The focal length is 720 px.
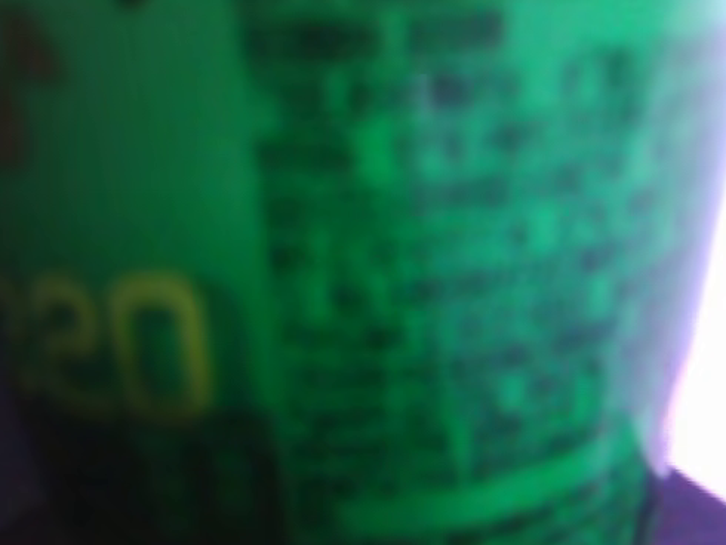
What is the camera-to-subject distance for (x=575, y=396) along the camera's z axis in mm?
57

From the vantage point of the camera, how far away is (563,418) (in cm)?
5.7

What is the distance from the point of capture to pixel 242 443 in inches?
2.13

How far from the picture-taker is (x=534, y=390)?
0.179ft
